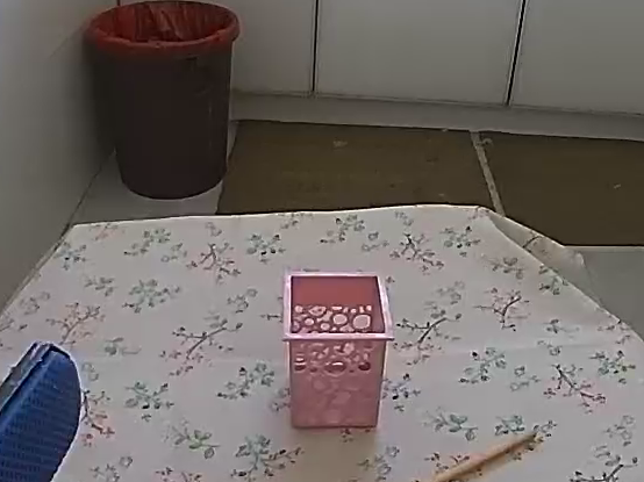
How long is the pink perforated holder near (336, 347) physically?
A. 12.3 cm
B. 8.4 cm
A.
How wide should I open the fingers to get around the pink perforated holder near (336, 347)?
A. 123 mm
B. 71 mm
B.
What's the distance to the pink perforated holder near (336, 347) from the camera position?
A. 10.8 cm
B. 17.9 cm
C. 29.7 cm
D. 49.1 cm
D.
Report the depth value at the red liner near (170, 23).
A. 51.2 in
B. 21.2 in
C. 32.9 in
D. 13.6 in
A.
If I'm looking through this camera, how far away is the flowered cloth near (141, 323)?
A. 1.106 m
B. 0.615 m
B.
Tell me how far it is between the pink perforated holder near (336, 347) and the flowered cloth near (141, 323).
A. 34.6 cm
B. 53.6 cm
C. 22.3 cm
C.
